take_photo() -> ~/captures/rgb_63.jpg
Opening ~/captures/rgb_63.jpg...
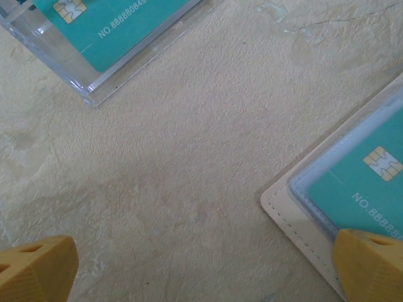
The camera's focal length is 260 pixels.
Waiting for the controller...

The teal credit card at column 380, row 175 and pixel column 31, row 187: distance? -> 0.154 m
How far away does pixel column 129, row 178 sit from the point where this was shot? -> 0.119 m
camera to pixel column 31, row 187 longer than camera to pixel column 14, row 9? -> Yes
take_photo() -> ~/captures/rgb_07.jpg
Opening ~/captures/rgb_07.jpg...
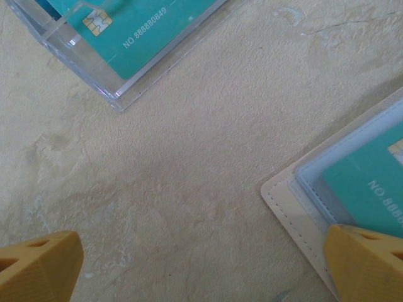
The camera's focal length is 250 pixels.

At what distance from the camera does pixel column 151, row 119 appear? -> 0.130 m
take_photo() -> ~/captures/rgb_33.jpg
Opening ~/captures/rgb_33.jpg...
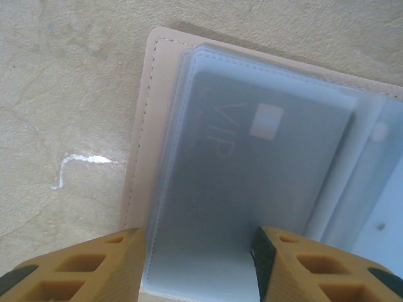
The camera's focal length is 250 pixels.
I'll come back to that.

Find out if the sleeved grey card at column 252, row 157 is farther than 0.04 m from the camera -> Yes
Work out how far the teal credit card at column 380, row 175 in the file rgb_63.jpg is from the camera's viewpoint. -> 0.095 m
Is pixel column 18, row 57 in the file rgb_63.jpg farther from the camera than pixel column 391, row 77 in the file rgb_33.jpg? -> Yes
